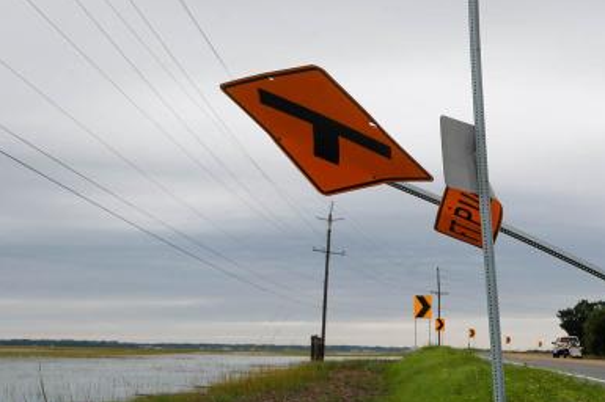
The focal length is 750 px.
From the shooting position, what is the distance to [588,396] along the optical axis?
10600 millimetres

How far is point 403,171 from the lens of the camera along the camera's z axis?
479cm

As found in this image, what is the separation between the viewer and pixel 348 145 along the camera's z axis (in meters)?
4.65

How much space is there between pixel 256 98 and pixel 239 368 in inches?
1599

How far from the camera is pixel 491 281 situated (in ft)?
17.6

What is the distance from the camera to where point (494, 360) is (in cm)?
580

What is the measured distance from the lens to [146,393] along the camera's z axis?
78.6 ft

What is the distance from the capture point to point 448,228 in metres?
5.39

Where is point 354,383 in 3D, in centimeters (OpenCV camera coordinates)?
(177, 621, 2491)

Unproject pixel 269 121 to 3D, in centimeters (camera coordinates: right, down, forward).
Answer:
(-19, -45, 447)

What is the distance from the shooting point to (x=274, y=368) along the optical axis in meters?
39.2

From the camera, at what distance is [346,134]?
464cm

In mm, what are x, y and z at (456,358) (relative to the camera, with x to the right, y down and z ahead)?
(6099, 6268, 29099)

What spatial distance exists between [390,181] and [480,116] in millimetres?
1322

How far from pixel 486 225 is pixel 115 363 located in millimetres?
54728
